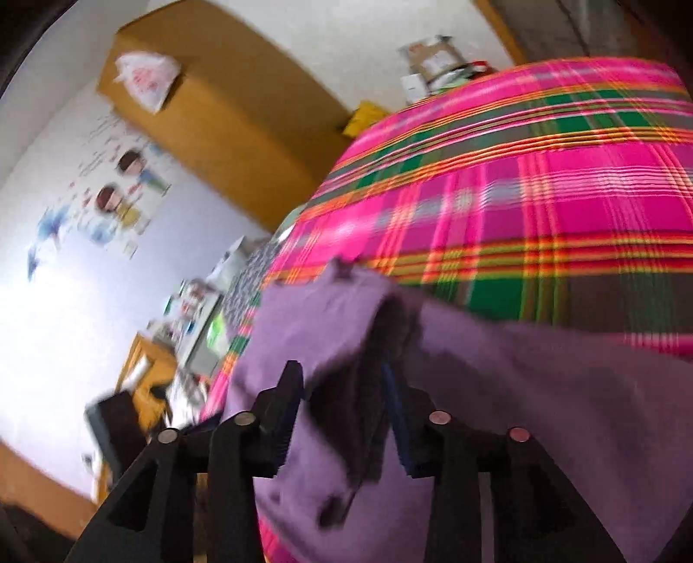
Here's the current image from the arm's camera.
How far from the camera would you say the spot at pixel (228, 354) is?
Looks like 38.3 centimeters.
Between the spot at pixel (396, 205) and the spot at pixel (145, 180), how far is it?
I get 179.9 centimeters.
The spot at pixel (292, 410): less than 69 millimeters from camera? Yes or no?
no
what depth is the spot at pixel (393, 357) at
The spot at pixel (393, 357) sits about 15.9 centimeters away.
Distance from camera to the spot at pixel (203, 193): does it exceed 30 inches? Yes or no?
yes
